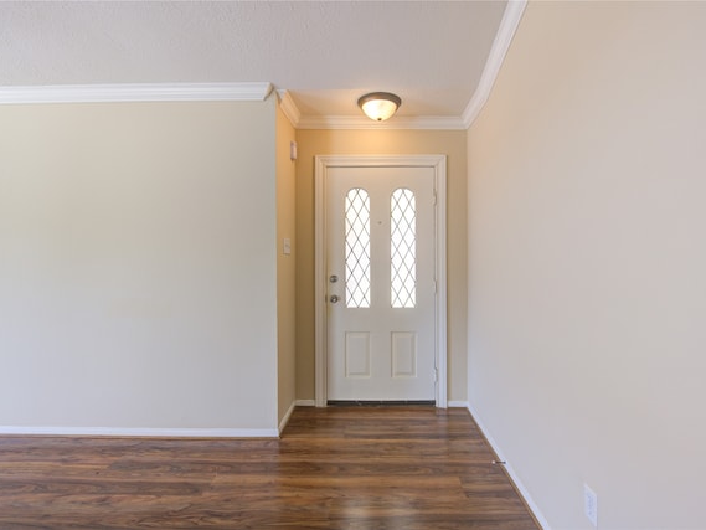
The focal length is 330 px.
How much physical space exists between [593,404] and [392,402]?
192 centimetres

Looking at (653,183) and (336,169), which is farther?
(336,169)

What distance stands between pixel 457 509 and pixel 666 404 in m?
1.18

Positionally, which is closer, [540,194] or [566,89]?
[566,89]

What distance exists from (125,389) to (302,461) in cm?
131

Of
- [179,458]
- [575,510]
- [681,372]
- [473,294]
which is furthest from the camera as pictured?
[473,294]

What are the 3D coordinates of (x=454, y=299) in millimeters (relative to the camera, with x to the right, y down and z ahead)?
(841, 285, 2708)

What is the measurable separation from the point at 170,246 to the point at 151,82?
1.08m

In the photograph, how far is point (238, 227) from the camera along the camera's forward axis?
7.49ft

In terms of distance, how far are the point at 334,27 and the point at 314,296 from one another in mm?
1816

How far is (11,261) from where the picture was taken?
239cm

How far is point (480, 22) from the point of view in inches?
65.4

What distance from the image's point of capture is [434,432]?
230 centimetres

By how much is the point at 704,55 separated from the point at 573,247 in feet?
2.02

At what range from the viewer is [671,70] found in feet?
2.39

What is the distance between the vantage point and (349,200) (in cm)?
279

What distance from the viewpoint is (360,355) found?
2783 mm

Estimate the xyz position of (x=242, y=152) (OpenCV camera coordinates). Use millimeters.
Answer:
(-733, -757, 2288)

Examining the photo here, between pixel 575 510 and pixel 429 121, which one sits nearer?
pixel 575 510

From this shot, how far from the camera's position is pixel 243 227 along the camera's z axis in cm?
228

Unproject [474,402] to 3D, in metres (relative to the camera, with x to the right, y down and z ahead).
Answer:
(0.93, 1.04, 2.50)

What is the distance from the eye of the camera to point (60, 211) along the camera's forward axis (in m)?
2.37

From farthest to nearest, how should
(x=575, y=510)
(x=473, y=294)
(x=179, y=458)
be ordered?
(x=473, y=294) → (x=179, y=458) → (x=575, y=510)
